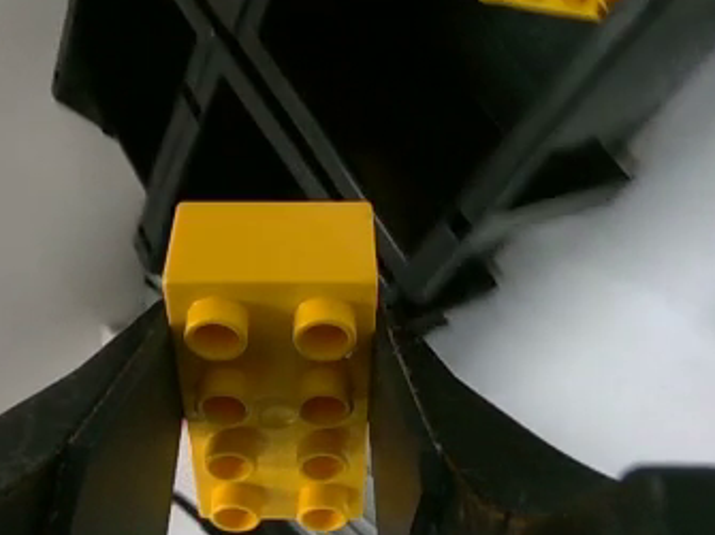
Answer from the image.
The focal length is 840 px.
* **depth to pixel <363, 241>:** 0.129 m
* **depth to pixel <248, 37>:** 0.290 m
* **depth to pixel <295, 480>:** 0.149 m
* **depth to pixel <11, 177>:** 0.557 m
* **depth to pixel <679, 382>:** 0.281 m
